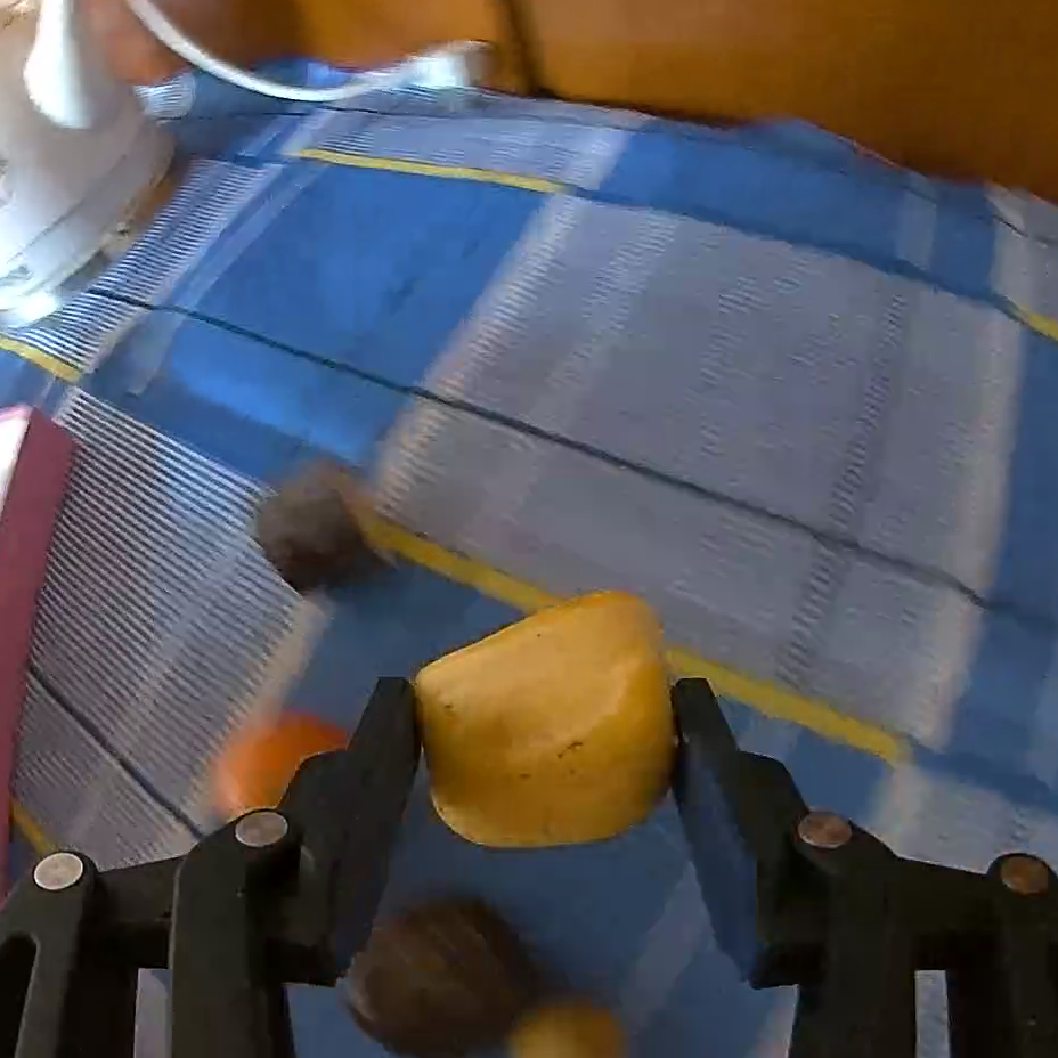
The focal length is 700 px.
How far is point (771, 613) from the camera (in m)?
0.179
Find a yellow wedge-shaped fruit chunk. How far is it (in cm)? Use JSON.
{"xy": [545, 722], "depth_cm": 9.9}
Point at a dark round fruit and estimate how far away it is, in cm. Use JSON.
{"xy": [444, 979], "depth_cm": 13.2}
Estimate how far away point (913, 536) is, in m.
0.179
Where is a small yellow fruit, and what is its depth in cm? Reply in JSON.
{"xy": [564, 1047], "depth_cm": 12.2}
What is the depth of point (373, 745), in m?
0.096
